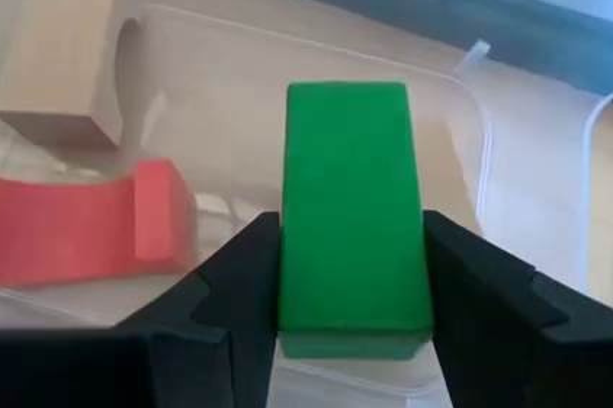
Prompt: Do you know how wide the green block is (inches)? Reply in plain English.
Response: Just about 1.1 inches.

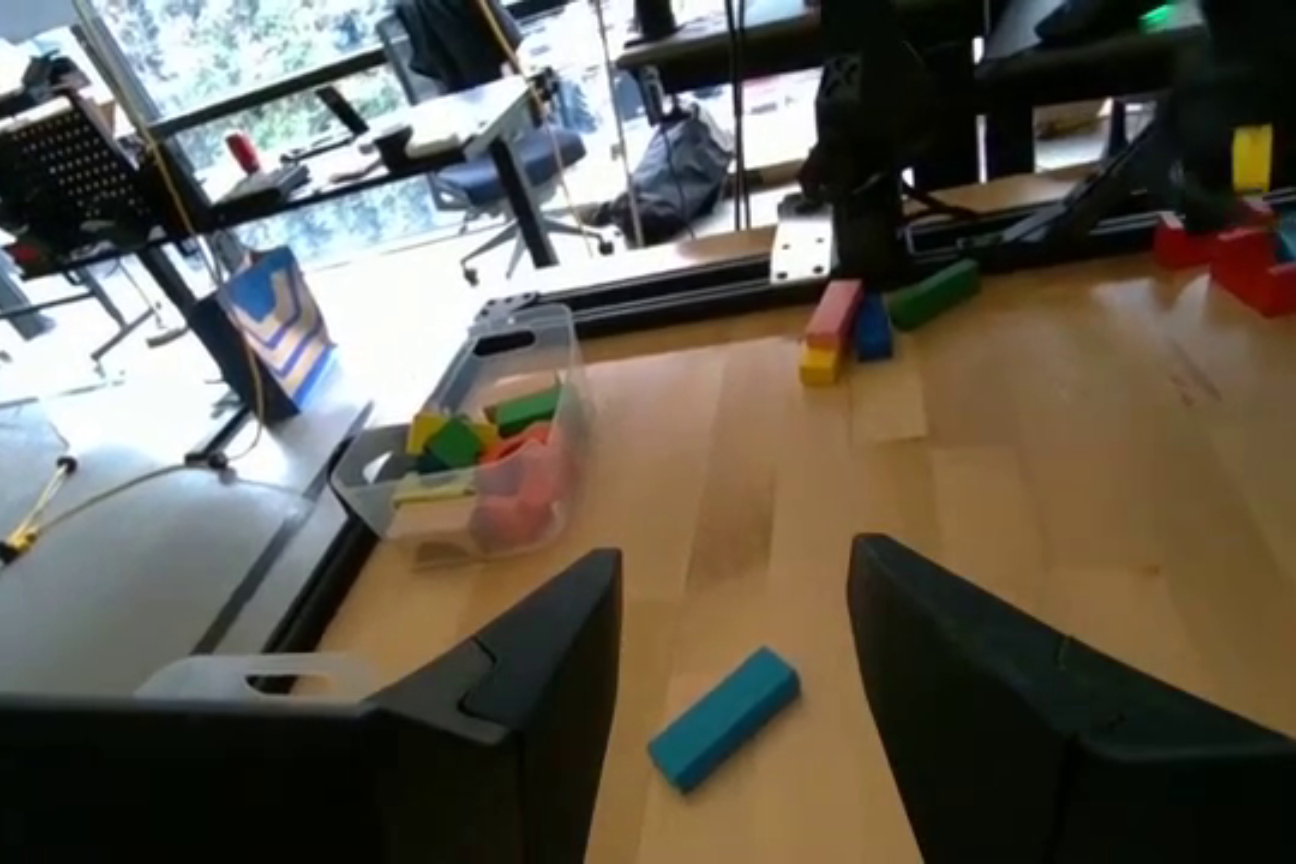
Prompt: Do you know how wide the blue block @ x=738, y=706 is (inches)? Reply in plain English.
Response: Just about 1.0 inches.

